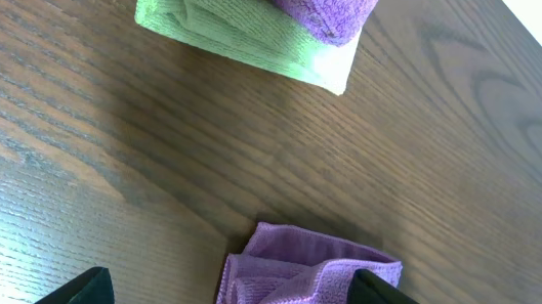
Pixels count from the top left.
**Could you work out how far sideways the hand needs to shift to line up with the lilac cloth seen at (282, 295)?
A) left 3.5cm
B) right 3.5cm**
B) right 3.5cm

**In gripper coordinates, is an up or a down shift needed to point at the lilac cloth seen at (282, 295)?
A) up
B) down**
B) down

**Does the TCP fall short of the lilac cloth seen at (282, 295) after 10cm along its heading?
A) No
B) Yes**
A) No

